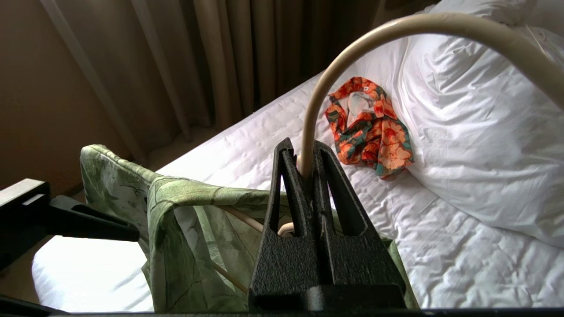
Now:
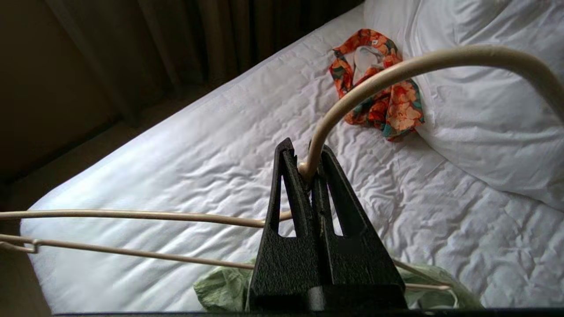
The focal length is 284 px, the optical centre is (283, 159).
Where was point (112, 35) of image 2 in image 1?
[127, 84]
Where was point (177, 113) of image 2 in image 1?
[184, 156]
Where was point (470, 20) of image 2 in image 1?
[447, 70]
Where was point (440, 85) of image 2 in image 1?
[426, 127]
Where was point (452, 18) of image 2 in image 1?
[432, 68]
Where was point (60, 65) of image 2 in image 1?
[79, 112]
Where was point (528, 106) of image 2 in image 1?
[507, 146]
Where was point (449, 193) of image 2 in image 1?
[442, 229]
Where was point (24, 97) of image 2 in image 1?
[44, 140]
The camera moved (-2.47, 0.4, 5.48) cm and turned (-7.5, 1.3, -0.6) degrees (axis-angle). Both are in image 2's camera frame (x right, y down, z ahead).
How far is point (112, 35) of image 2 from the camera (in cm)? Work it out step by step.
Same point in image 1: (127, 84)
Lens distortion: small
With the camera's turn undone = (127, 84) rotated by (7.5, -1.3, 0.6) degrees = (112, 39)
Parallax in y = 39 - 35 = 4 px, too small to triangulate
Estimated depth ~ 146.7 cm
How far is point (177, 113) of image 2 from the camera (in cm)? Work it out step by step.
Same point in image 1: (184, 156)
Lens distortion: small
With the camera's turn undone = (184, 156) rotated by (7.5, -1.3, 0.6) degrees = (176, 117)
Parallax in y = 117 - 113 = 4 px, too small to triangulate
Estimated depth ~ 91.8 cm
